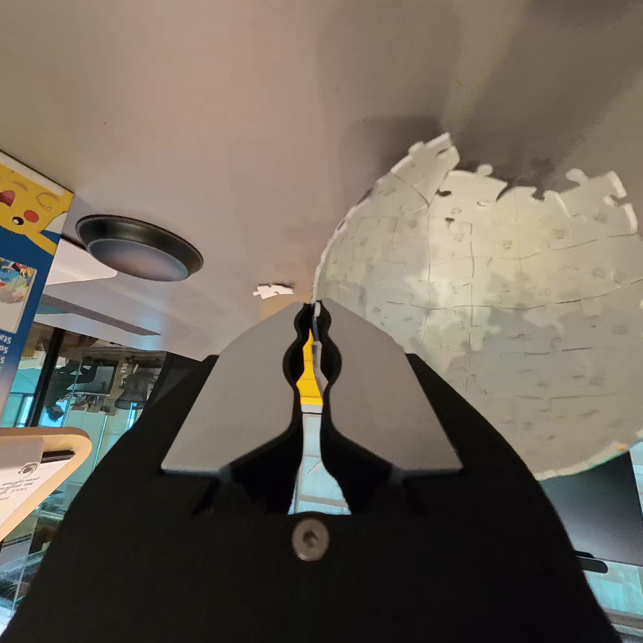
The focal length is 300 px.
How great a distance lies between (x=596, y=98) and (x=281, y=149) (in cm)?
12.5

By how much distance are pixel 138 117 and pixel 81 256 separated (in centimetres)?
17.7

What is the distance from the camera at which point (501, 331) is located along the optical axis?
0.540ft

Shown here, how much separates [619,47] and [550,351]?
0.365ft

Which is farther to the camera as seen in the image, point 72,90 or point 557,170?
point 557,170

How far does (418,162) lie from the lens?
12.0cm

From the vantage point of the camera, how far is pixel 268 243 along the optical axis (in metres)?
0.23

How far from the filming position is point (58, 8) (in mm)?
99

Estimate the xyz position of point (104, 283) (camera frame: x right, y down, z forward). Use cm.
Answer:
(-23.6, -4.1, 32.5)

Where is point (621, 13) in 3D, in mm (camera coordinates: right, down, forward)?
(89, -91, 95)

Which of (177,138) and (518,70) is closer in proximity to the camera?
(518,70)

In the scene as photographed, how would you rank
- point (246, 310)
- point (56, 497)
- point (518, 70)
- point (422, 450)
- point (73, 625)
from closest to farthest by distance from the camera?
point (73, 625)
point (422, 450)
point (518, 70)
point (246, 310)
point (56, 497)

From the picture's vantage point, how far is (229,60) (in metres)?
0.11

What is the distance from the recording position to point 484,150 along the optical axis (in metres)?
0.14

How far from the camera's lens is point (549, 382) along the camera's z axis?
13.8cm

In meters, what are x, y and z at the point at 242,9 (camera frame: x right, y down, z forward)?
(-0.025, -0.098, 0.097)

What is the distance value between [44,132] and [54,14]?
0.06 meters

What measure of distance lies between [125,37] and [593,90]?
0.17 metres

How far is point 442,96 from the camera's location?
0.395 feet

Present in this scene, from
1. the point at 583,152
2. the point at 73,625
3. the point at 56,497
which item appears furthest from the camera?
the point at 56,497

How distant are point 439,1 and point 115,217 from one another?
0.21 meters

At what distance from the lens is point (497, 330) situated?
0.17 metres

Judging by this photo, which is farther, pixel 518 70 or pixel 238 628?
pixel 518 70
